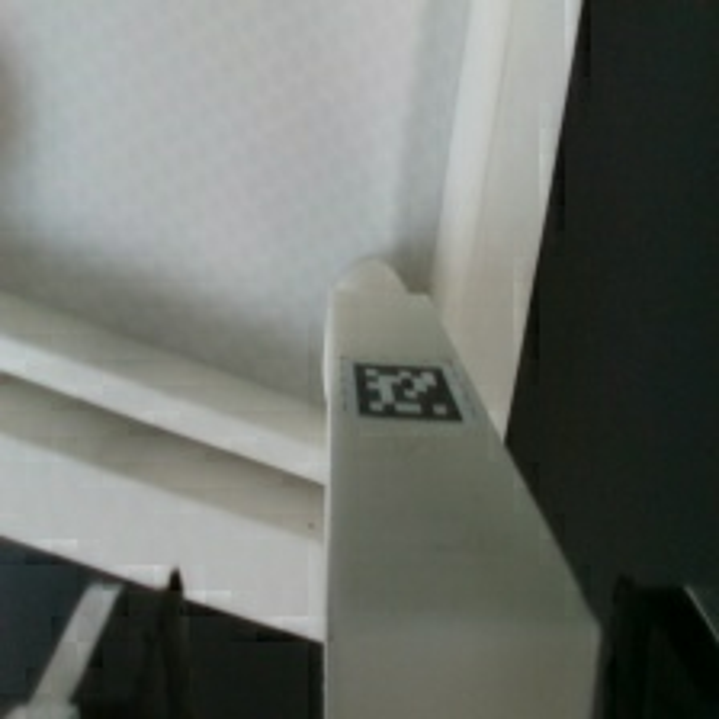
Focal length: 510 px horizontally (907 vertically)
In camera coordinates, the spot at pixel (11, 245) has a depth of 177 millimetres.
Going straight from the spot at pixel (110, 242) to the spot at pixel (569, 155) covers 165 millimetres.
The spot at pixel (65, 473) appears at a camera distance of 160 millimetres.
